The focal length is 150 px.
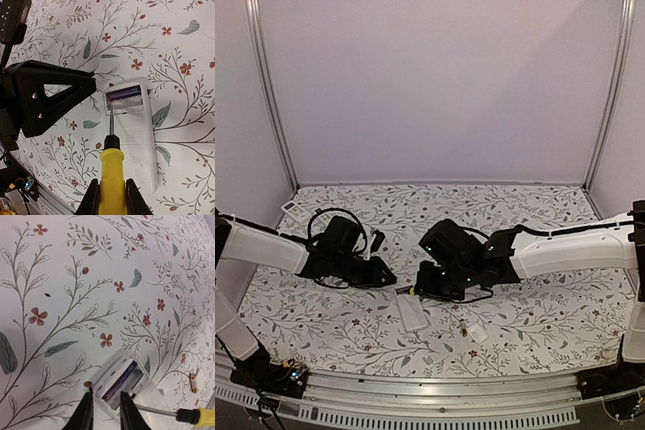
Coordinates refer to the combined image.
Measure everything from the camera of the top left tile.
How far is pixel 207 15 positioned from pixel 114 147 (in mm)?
168

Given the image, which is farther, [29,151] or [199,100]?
[29,151]

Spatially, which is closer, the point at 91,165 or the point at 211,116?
the point at 211,116

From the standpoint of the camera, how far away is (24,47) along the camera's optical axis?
0.336 metres

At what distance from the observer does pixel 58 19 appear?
25.7 cm

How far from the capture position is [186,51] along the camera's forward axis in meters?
0.141

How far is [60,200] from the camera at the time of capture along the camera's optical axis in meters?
0.272

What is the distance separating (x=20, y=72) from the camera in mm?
112

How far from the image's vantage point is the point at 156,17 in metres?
0.156

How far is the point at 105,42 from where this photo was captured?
0.649 ft

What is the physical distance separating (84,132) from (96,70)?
0.092 metres

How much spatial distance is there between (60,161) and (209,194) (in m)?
0.241

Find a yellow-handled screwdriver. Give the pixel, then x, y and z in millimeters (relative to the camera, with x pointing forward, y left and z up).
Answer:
(112, 174), at (91, -3, -43)

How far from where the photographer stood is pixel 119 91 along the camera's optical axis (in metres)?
0.176

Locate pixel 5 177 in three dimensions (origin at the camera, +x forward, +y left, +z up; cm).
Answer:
(31.5, 27.2, -18.7)

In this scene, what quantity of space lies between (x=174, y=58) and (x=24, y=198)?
0.537 m

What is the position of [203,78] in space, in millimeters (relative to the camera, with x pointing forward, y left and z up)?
(133, -97, 29)

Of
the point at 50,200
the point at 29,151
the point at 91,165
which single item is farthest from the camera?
the point at 29,151

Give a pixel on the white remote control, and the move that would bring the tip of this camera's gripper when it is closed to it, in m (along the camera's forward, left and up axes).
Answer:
[139,139], offset (0.067, -0.031, 0.018)
